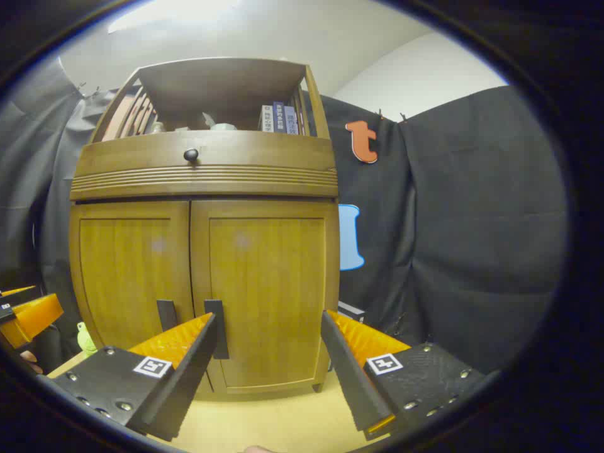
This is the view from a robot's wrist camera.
Measured from the camera, the cabinet at pixel (204, 170) is 32.5 centimeters away.
Measured from the camera, point (234, 143) is 34.9 centimeters away.
Measured from the camera, point (401, 275) is 117.2 centimeters away.
Measured from the camera, point (128, 199) is 27.2 centimeters away.
Measured from the camera, point (251, 343) is 33.3 centimeters away.
Measured from the camera, point (382, 213) is 114.0 centimeters away.
Along the camera's viewing axis, point (379, 153) is 114.7 centimeters out.
